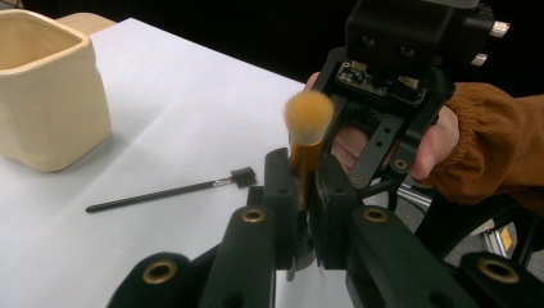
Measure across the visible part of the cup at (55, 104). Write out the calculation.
Physical size ≈ 12.9 cm
Opposite edges: (55, 22), (55, 170)
Size in pixels = 170 − 22 = 148 px
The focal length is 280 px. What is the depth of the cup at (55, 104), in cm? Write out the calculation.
Depth = focal length × physical size ÷ size in pixels = 280 × 12.9 ÷ 148 = 24.4 cm
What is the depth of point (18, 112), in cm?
20.3
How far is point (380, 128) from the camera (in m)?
0.145
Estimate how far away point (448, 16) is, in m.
0.122
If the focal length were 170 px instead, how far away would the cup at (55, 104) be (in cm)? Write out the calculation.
Depth = focal length × physical size ÷ size in pixels = 170 × 12.9 ÷ 148 = 14.8 cm
